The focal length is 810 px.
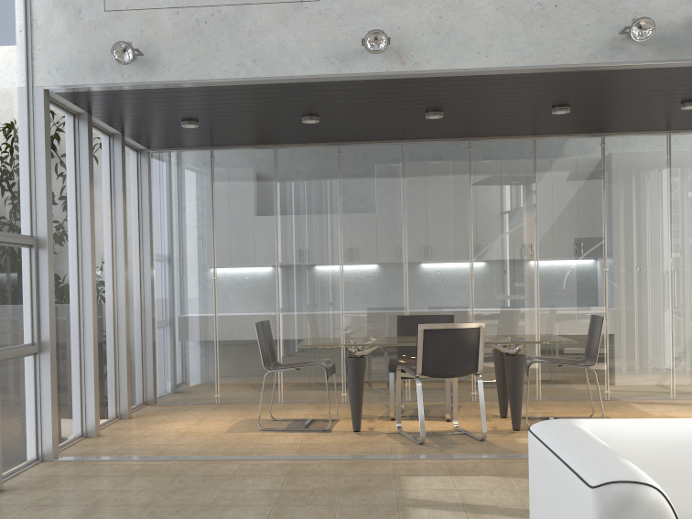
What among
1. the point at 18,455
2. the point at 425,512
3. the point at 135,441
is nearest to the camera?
the point at 425,512

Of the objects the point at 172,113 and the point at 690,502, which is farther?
the point at 172,113

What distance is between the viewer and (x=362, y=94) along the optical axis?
635 centimetres

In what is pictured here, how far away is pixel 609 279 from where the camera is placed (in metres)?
8.34

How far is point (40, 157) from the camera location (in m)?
5.78

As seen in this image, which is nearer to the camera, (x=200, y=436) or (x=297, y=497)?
(x=297, y=497)

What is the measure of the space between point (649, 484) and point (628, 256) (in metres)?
6.56

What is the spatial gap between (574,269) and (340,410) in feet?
9.11

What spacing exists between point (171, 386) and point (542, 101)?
4.66 m

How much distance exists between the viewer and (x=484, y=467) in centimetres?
538

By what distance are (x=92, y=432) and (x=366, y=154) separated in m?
3.90

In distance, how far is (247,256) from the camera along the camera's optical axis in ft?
27.8

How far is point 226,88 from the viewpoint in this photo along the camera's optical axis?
6.01 metres

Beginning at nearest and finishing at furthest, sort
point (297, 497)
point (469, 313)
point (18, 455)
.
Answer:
point (297, 497)
point (18, 455)
point (469, 313)

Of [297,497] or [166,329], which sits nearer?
[297,497]

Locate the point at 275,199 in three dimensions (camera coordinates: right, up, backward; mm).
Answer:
(-745, 632, -8514)

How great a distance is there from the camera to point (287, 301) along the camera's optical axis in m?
8.47

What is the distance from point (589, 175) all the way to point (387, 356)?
9.02 feet

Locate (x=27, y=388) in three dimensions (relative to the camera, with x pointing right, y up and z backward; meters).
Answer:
(-2.25, -0.91, -5.58)

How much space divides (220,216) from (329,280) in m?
1.33

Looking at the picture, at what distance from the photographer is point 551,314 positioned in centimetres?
839

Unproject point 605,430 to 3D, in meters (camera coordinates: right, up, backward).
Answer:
(0.92, -0.61, -2.92)

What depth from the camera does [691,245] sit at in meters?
8.36
